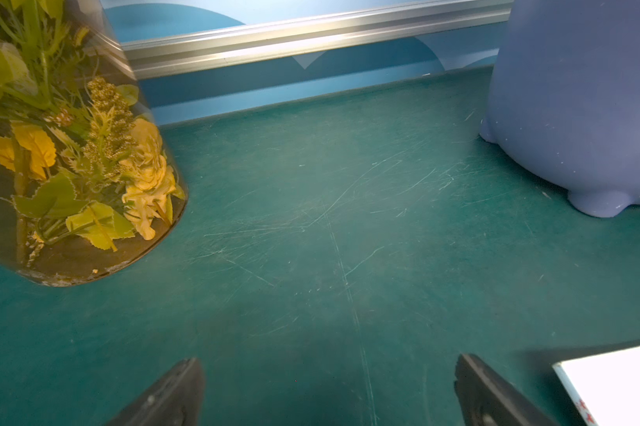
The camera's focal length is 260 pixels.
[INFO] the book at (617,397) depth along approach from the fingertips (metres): 0.011
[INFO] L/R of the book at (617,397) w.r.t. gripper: right
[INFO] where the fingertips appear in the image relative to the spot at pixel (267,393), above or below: above
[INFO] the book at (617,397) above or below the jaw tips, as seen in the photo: below
